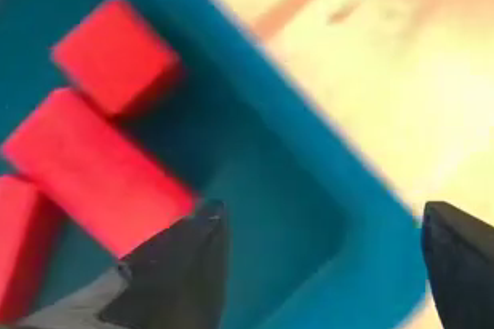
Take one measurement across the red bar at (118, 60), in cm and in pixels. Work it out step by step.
True size ~ 3.0 cm
Opposite edges: (85, 91), (151, 31)
Size in pixels = sqrt((151 - 85)**2 + (91 - 31)**2) = 89 px
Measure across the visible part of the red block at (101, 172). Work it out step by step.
True size ~ 3.1 cm
Opposite edges: (67, 212), (129, 141)
Size in pixels = sqrt((129 - 67)**2 + (212 - 141)**2) = 94 px
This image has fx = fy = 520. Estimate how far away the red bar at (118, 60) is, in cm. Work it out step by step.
Distance = focal length * true size / size in pixels = 520 * 3.0 / 89 = 17.5 cm
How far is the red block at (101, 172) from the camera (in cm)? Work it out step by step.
Distance = focal length * true size / size in pixels = 520 * 3.1 / 94 = 17.1 cm
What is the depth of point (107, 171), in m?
0.17
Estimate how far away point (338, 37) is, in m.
0.21
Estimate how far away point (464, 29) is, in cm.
20.9
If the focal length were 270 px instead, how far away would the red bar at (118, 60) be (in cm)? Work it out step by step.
Distance = focal length * true size / size in pixels = 270 * 3.0 / 89 = 9.1 cm
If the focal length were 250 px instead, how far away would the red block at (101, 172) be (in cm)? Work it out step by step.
Distance = focal length * true size / size in pixels = 250 * 3.1 / 94 = 8.2 cm
